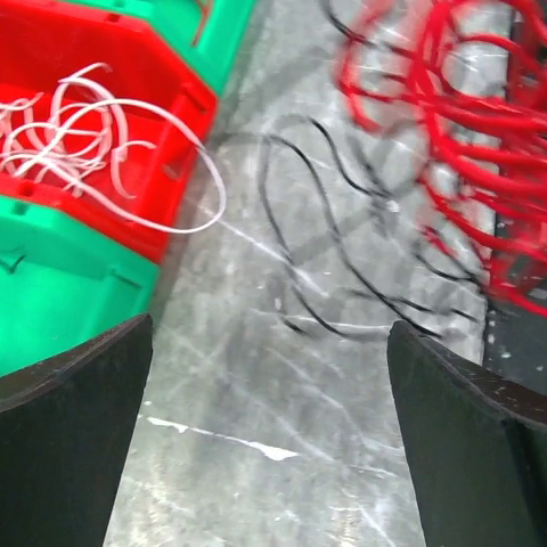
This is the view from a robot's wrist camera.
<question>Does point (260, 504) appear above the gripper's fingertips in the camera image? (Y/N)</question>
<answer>N.</answer>
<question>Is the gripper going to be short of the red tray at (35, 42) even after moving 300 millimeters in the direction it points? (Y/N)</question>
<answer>N</answer>
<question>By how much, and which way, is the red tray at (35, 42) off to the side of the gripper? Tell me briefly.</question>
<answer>Probably 150 millimeters to the left.</answer>
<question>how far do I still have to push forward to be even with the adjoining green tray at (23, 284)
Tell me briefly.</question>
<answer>Something like 84 millimeters.</answer>
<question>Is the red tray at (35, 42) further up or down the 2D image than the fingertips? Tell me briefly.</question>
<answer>The red tray at (35, 42) is further up in the 2D image.</answer>
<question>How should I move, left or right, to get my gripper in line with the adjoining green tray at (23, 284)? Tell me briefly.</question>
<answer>For the adjoining green tray at (23, 284), it's left.</answer>
